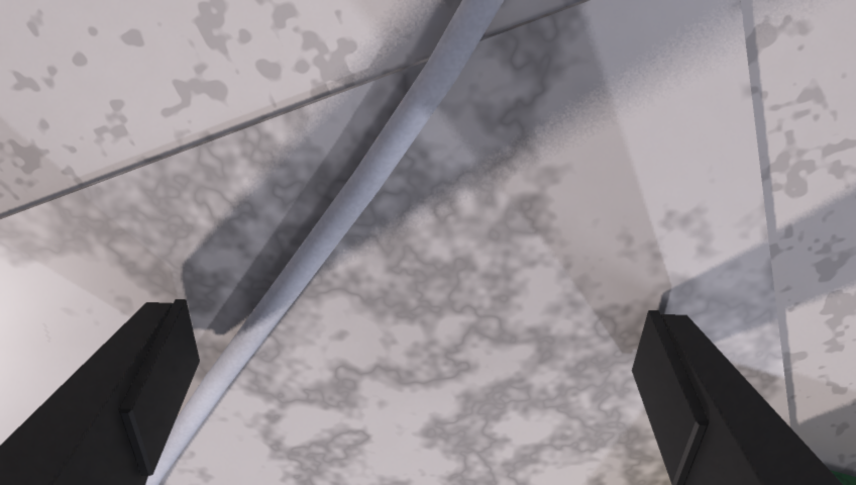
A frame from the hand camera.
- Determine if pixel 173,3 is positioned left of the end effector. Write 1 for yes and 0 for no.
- 1
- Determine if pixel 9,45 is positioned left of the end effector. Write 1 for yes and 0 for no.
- 1
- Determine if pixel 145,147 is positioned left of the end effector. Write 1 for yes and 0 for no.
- 1
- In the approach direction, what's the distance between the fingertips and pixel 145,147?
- 0.5 cm forward.
